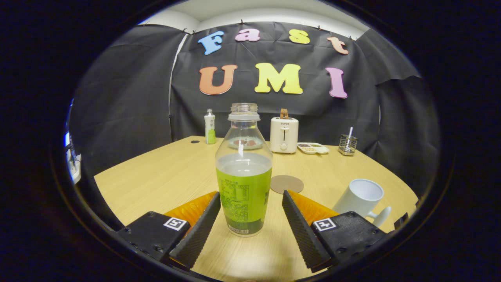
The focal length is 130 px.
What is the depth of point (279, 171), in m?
0.366
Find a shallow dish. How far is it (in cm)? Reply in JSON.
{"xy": [312, 147], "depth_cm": 58.6}
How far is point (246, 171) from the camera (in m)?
0.109
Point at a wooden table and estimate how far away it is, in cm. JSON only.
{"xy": [164, 176], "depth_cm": 28.5}
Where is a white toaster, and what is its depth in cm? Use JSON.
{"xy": [284, 134], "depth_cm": 52.1}
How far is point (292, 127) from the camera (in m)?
0.512
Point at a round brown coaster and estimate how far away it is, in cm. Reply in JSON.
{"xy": [287, 183], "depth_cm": 29.2}
